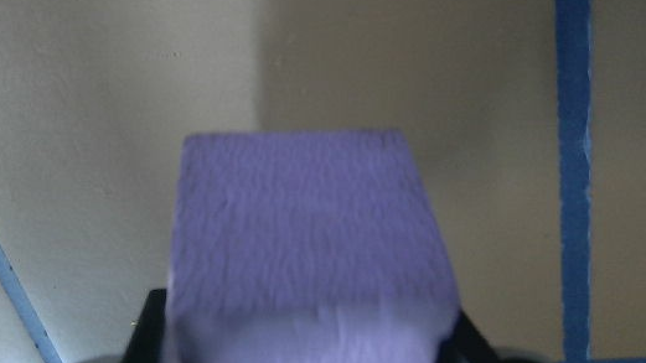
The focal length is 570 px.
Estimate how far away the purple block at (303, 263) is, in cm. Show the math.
Physical size ≈ 6.2 cm
Edges: (171, 263), (449, 263)
Size in pixels = 449 - 171 = 278 px
Depth = focal length * physical size / size in pixels = 570 * 6.2 / 278 = 12.7 cm
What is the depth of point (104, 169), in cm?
22.9
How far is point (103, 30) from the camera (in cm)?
20.1
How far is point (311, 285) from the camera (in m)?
0.12
